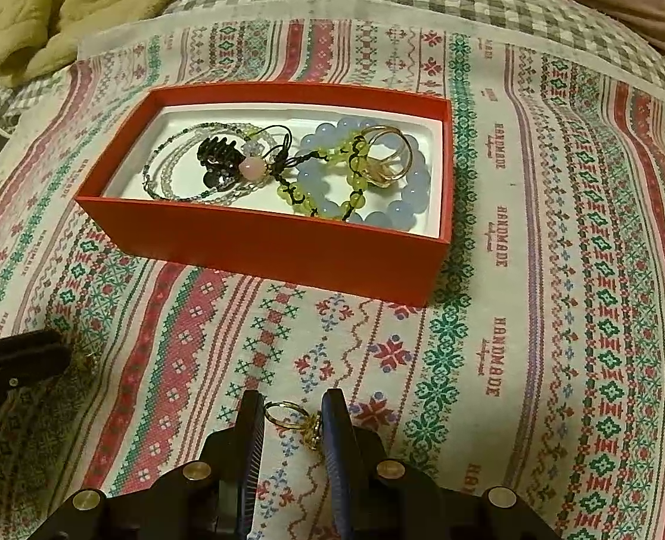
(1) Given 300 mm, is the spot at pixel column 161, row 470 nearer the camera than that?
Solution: yes
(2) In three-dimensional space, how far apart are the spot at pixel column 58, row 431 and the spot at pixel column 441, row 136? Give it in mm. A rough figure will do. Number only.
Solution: 259
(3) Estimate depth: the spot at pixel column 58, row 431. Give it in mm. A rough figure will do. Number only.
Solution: 146
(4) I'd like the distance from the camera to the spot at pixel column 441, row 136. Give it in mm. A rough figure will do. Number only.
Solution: 174
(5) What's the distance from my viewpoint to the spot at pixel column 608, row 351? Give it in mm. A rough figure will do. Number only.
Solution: 148
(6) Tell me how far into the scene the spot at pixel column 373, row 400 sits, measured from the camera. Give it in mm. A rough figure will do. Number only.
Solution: 151
